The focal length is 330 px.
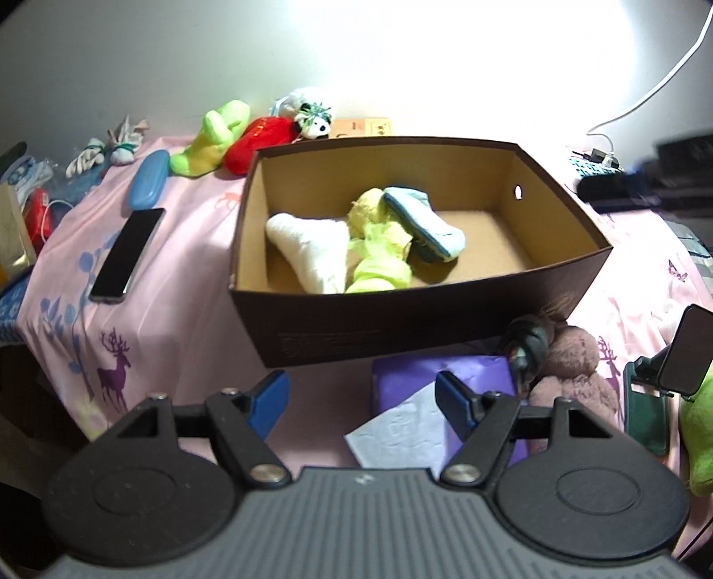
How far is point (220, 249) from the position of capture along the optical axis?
0.396 metres

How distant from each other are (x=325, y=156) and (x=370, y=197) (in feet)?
0.232

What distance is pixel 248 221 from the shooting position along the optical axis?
277 millimetres

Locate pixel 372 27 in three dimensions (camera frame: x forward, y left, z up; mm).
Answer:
(459, -10, 488)

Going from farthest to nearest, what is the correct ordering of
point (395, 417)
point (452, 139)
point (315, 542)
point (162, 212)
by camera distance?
point (162, 212) → point (452, 139) → point (395, 417) → point (315, 542)

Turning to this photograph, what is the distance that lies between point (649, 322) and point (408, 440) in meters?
0.362

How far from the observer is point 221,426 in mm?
75

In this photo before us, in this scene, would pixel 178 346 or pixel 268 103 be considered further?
pixel 268 103

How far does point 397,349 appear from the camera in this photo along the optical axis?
28.0cm

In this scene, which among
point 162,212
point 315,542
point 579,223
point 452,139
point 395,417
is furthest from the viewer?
point 162,212

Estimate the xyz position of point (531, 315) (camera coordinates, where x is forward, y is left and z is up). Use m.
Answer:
(0.257, -0.139, -0.017)

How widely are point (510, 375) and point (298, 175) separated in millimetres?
300

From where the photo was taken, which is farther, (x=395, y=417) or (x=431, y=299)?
(x=431, y=299)

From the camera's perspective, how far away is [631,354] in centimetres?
29.1

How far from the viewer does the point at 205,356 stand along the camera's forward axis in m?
0.292

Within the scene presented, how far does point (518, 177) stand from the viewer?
37.7 cm

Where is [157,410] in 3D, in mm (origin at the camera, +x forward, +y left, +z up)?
(74, 58, -32)

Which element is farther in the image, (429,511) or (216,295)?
(216,295)

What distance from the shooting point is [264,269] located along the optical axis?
0.331 m

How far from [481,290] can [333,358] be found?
0.136 metres

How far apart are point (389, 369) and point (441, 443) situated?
0.064m

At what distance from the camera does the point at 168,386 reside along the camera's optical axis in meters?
0.321

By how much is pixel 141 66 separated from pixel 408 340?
76.2 centimetres
